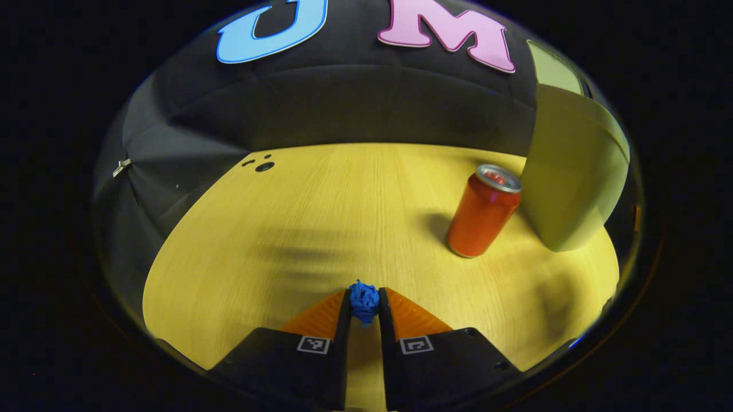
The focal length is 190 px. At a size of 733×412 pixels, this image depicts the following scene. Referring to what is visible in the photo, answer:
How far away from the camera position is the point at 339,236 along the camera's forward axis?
0.780 feet

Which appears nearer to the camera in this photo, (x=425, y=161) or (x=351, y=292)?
(x=351, y=292)

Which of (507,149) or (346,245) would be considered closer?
(346,245)

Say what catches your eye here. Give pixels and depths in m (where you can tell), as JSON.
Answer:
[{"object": "pale wooden bench", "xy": [320, 229], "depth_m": 0.247}, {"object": "crumpled paper", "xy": [364, 301], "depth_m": 0.123}, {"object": "garbage bin", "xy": [572, 171]}, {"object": "pop can", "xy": [483, 212], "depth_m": 0.158}]

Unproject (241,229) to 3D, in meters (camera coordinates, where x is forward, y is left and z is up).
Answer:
(0.241, 0.204, -0.034)

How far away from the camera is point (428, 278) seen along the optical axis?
0.600 ft

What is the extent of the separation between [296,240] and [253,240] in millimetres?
70

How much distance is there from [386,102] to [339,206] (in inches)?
12.13

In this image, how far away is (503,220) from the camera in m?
0.154

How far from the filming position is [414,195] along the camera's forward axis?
30.7cm

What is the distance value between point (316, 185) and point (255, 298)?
247 mm

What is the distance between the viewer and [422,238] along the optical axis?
0.232 metres

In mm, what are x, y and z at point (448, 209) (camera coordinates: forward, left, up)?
(277, -124, 2)

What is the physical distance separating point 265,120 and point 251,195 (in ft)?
0.845

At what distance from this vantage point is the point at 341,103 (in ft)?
1.214

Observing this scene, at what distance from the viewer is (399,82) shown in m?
0.318

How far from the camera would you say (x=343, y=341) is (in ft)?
0.225
